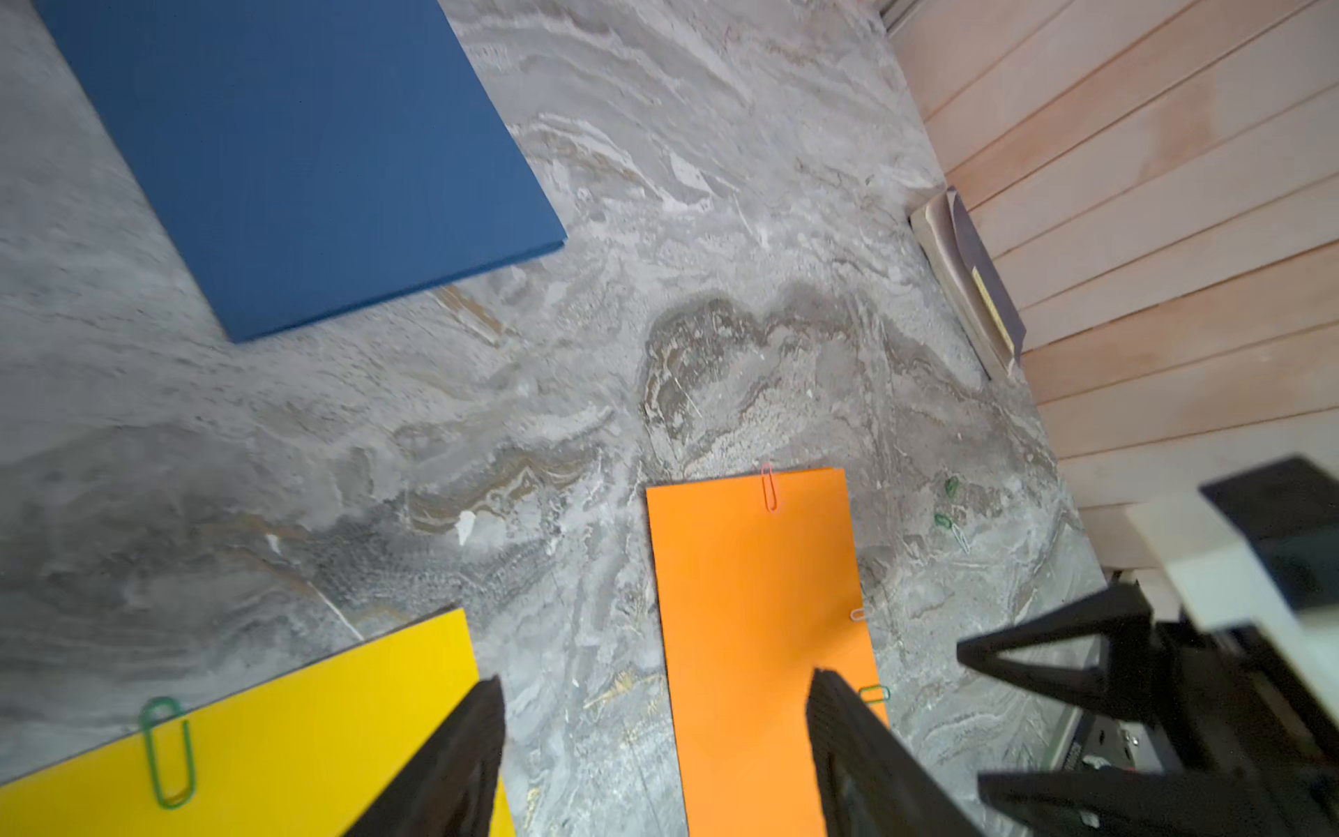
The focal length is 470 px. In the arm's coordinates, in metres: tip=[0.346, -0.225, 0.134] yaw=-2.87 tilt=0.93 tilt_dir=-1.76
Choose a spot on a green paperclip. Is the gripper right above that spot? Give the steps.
Green paperclip: pixel (155, 704)
Spot straight below the gripper: (509, 649)
Gap right in the picture ~ -0.103 m
Gap up in the picture ~ -0.009 m
Picture right, in the arm's axes = (cos(yaw), sin(yaw)) = (cos(-2.87), sin(-2.87)) = (-0.963, -0.268)
Picture up, in the arm's axes = (-sin(yaw), cos(yaw)) = (0.268, -0.963)
Move = gap right * picture right + gap up * picture up = -0.103 * (-0.963, -0.268) + (-0.009) * (0.268, -0.963) = (0.097, 0.036) m
Goal = tip + move = (0.346, -0.225) + (0.097, 0.036) = (0.443, -0.189) m
Distance to move = sqrt(0.097**2 + 0.036**2) = 0.103 m
Lined up (within 0.02 m)? 0.103 >= 0.02, so no
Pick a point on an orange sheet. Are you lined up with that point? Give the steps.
Orange sheet: pixel (755, 570)
Spot straight below the gripper: (509, 649)
Gap right in the picture ~ 0.134 m
Gap up in the picture ~ 0.032 m
Picture right, in the arm's axes = (cos(yaw), sin(yaw)) = (cos(-2.87), sin(-2.87)) = (-0.963, -0.268)
Picture up, in the arm's axes = (-sin(yaw), cos(yaw)) = (0.268, -0.963)
Move = gap right * picture right + gap up * picture up = 0.134 * (-0.963, -0.268) + 0.032 * (0.268, -0.963) = (-0.120, -0.067) m
Goal = tip + move = (0.346, -0.225) + (-0.120, -0.067) = (0.226, -0.292) m
Distance to move = sqrt((-0.120)**2 + (-0.067)**2) = 0.137 m
Lined up (within 0.02 m)? 0.137 >= 0.02, so no
